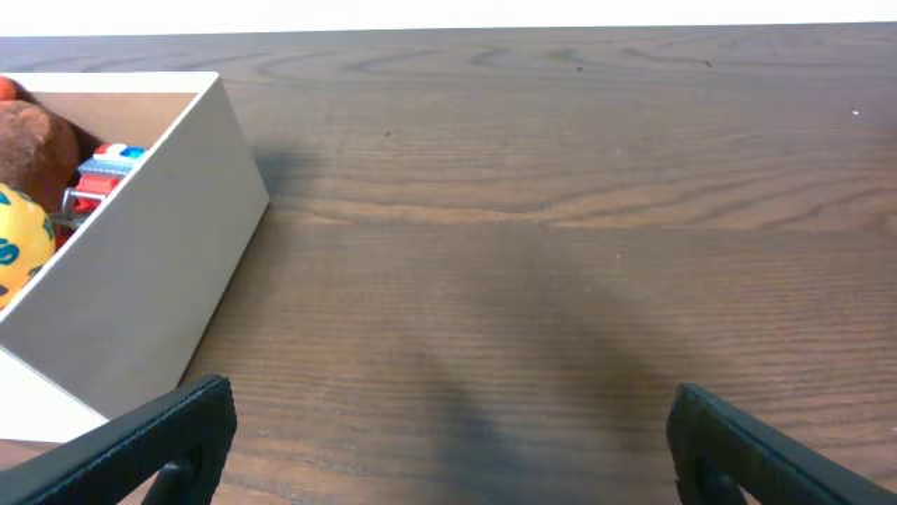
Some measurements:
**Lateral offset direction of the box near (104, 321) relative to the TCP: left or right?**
left

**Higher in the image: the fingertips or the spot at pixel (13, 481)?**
the fingertips

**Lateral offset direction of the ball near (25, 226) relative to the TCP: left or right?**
left

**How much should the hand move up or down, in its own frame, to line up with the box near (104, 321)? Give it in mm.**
36 mm down

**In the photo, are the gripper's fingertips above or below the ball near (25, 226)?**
below

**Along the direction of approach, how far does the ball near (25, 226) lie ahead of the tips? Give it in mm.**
about 117 mm

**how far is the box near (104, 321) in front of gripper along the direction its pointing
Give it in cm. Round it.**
about 9 cm

